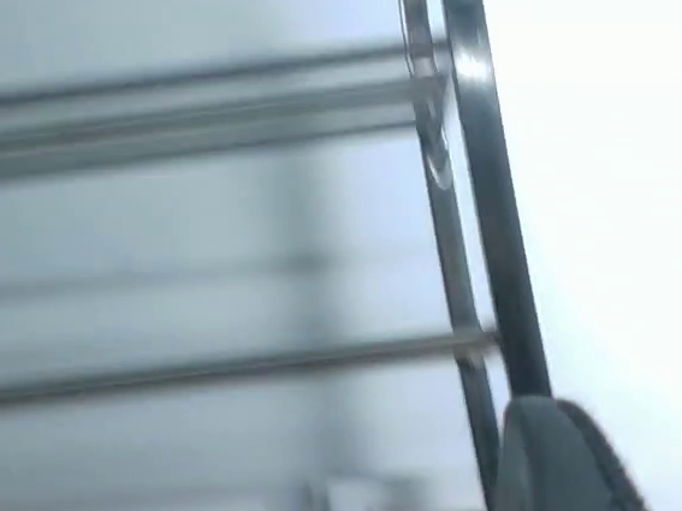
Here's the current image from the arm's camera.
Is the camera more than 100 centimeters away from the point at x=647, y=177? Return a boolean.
false
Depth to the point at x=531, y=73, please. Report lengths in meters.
0.777 meters
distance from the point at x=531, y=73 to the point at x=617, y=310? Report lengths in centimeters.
17.2 centimeters
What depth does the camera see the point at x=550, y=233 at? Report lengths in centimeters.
76.6 centimeters
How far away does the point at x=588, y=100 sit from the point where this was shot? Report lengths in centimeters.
77.8 centimeters
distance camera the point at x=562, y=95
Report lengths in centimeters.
77.7 centimeters
